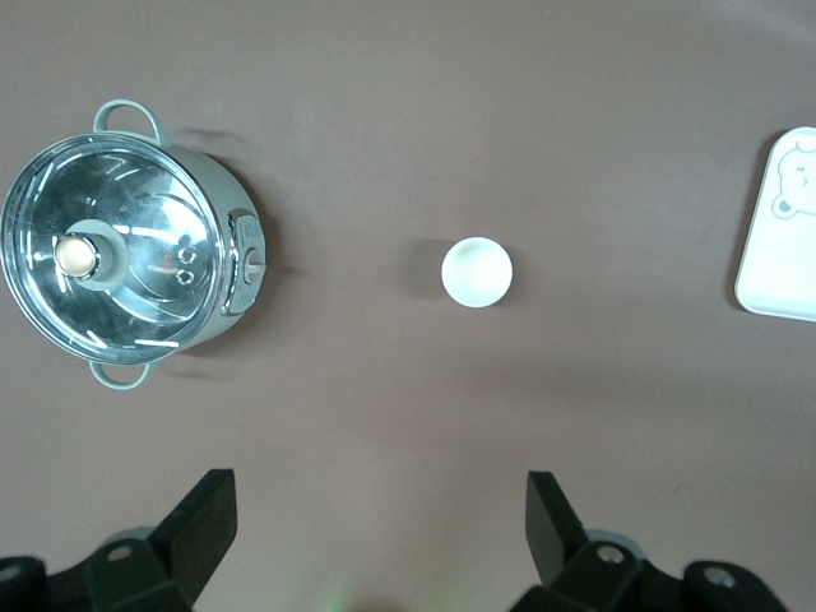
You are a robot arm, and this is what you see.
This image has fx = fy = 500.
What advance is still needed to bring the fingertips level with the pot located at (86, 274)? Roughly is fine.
about 31 cm
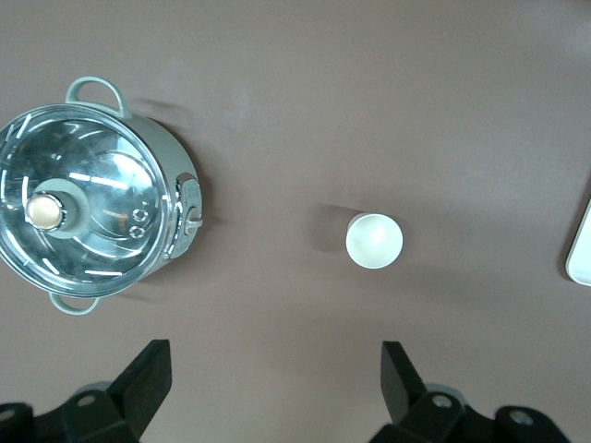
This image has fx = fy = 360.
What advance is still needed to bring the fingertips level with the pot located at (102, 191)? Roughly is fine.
about 35 cm
